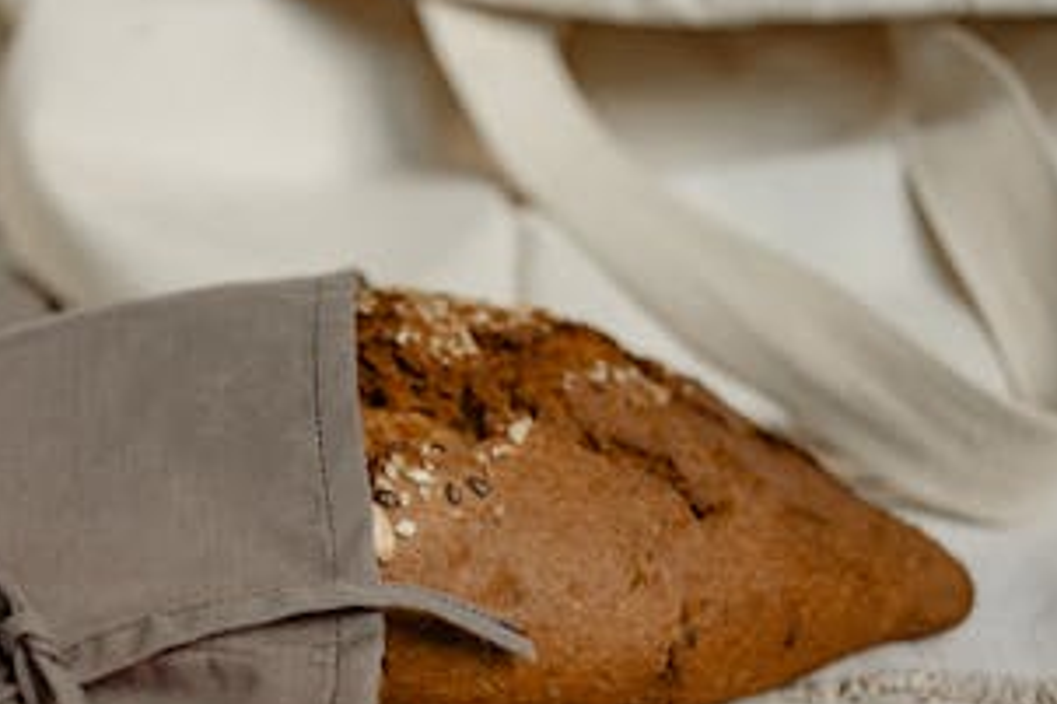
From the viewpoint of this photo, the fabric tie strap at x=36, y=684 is 53.4 cm away.
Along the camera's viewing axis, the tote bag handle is 71.0 cm out.
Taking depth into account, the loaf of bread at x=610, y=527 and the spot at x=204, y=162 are 25.2 cm apart.
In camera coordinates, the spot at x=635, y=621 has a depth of 58.5 cm.
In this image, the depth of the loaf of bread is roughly 59.1 cm.
